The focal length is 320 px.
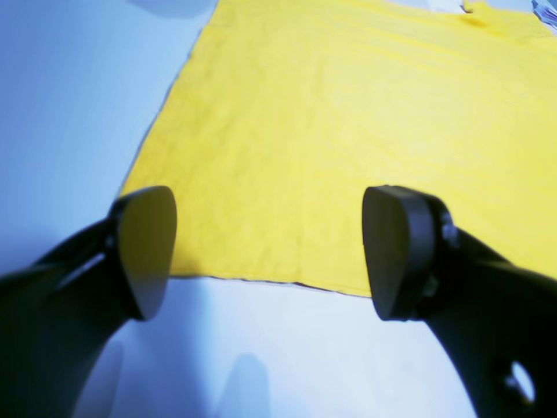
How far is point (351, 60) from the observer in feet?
1.12

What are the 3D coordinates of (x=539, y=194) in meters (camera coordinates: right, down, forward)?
(0.224, -0.013, 0.270)

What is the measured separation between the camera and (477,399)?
6.6 cm

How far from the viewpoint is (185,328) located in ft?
0.57

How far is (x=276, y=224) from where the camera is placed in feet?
0.71

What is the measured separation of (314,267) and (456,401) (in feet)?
0.35

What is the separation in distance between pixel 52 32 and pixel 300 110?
0.833 ft

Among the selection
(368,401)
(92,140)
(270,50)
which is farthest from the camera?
(270,50)

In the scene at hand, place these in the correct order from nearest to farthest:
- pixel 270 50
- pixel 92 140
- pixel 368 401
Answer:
pixel 368 401, pixel 92 140, pixel 270 50

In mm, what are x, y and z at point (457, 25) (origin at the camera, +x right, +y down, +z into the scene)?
(240, -247, 425)

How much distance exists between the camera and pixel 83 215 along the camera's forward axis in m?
0.20

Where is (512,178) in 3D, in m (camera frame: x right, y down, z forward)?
(0.204, -0.027, 0.276)

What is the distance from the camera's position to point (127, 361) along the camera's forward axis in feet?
0.53

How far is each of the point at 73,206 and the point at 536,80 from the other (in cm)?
49.6

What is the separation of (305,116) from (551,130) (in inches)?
10.16

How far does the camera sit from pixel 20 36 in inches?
11.55

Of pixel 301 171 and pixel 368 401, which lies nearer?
pixel 368 401

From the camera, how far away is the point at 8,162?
21.5 cm

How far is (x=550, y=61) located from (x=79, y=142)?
21.62 inches

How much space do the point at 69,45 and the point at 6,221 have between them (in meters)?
0.19

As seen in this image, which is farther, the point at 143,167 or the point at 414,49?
the point at 414,49

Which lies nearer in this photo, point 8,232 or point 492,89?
point 8,232

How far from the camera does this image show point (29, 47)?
285mm
